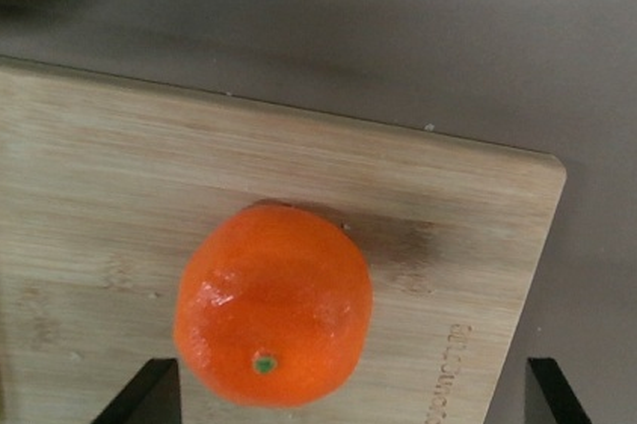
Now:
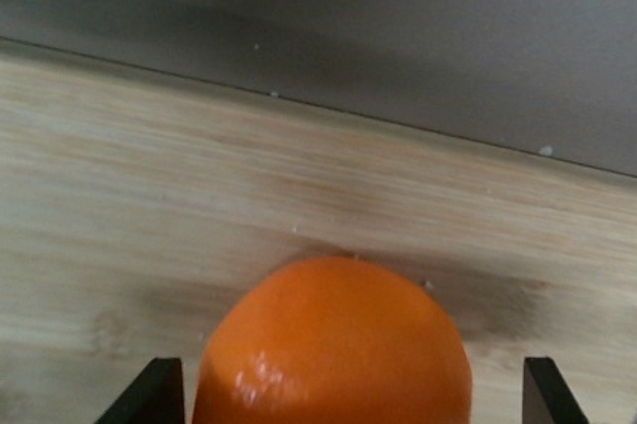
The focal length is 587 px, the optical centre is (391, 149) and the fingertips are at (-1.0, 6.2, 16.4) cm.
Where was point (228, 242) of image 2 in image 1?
[200, 200]
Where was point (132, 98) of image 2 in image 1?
[128, 100]
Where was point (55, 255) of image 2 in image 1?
[77, 214]
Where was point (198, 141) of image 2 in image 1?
[175, 128]
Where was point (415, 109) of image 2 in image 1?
[329, 100]
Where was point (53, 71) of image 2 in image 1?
[73, 83]
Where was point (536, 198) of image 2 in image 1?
[417, 160]
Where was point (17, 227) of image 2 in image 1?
[50, 194]
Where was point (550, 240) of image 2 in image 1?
[431, 191]
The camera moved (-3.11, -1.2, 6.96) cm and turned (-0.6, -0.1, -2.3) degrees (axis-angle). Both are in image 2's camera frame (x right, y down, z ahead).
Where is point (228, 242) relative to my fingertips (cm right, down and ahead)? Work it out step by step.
Match in image 1: (200, 200)
Lens distortion: small
Without the rotation = (200, 200) rotated by (0.6, 0.1, 2.3) degrees = (200, 186)
Shift in y = 186 − 242 = -56 px
Pixels from centre = 186 − 149 = 37 px
Depth = (focal length × move down − pixels from centre × move ahead) ÷ shift = (587 × (-1.2) − 37 × 6.96) ÷ (-56) = (-704.4 − 257.52) ÷ (-56) = -961.92 ÷ (-56) = 17.2 cm
Right of the camera = (x − centre x) × depth ÷ focal length = (228 − 391) × 17.2 ÷ 587 = -4.8 cm
Down from the camera = (y − centre y) × depth ÷ focal length = (242 − 149) × 17.2 ÷ 587 = 2.7 cm
From the fingertips = (right, down, depth) − fingertips = (-4.8, 2.7, 17.2) − (-1.0, 6.2, 16.4) = (-3.8, -3.5, 0.8) cm
Between the fingers? no
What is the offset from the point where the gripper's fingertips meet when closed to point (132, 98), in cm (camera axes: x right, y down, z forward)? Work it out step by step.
Match in image 1: (128, 100)
Lens distortion: small
Without the rotation = (128, 100) rotated by (0.6, 0.1, 2.3) degrees = (131, 83)
Shift in y = 83 − 98 = -15 px
Pixels from centre = 83 − 149 = -66 px
Depth = (focal length × move down − pixels from centre × move ahead) ÷ shift = (587 × (-1.2) − (-66) × 6.96) ÷ (-15) = (-704.4 − (-459.36)) ÷ (-15) = -245.04 ÷ (-15) = 16.3 cm
Right of the camera = (x − centre x) × depth ÷ focal length = (132 − 391) × 16.3 ÷ 587 = -7.2 cm
Down from the camera = (y − centre y) × depth ÷ focal length = (98 − 149) × 16.3 ÷ 587 = -1.4 cm
From the fingertips = (right, down, depth) − fingertips = (-7.2, -1.4, 16.3) − (-1.0, 6.2, 16.4) = (-6.2, -7.6, -0.1) cm
Between the fingers? no
